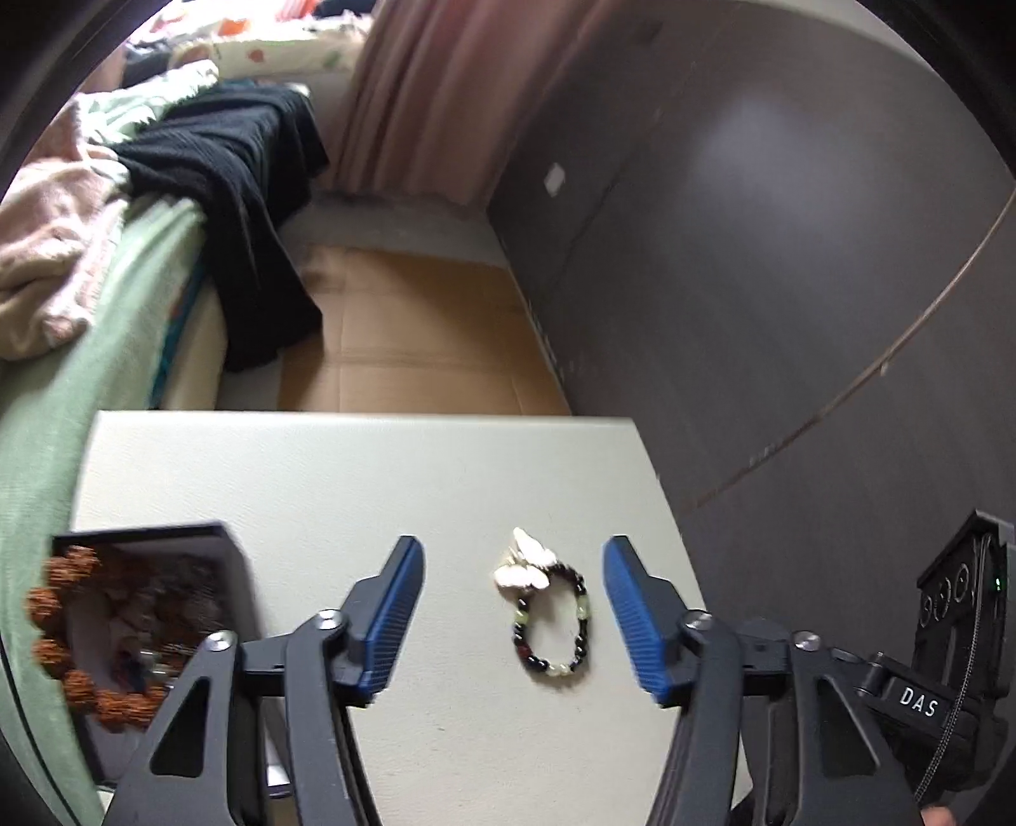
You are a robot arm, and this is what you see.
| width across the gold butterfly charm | 0.028 m. |
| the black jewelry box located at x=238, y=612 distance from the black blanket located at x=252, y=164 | 0.691 m. |
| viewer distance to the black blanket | 0.419 m. |
